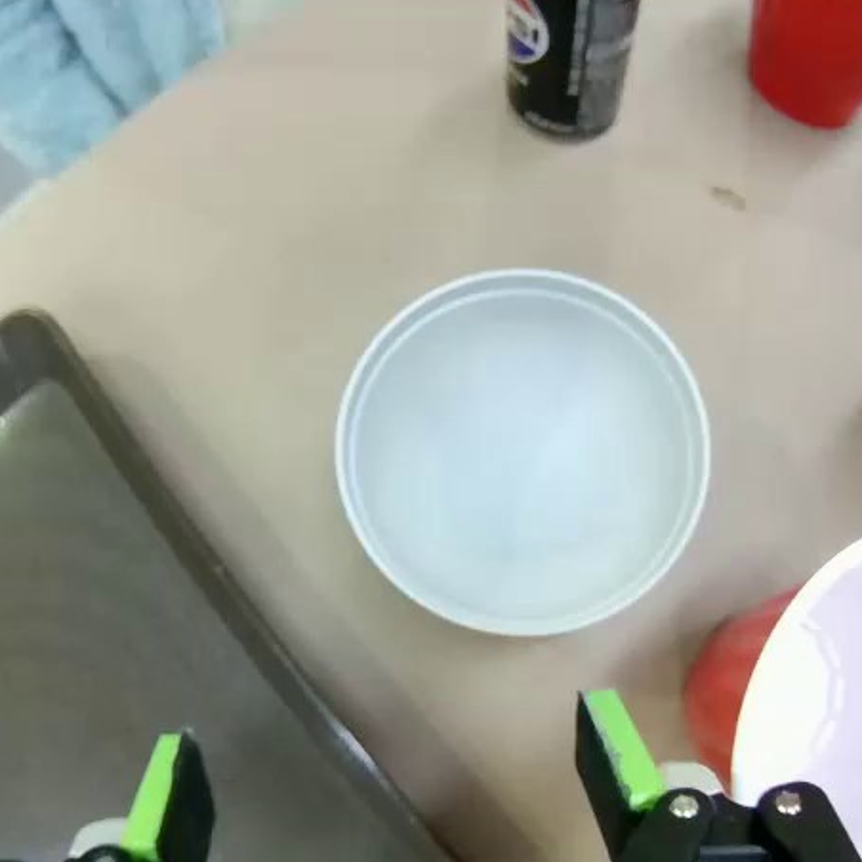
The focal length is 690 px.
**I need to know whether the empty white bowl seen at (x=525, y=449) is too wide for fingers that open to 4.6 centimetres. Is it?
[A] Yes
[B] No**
[A]

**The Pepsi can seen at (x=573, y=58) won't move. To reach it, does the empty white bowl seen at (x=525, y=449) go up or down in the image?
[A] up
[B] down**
[A]

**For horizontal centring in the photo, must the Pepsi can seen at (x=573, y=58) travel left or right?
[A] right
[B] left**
[B]

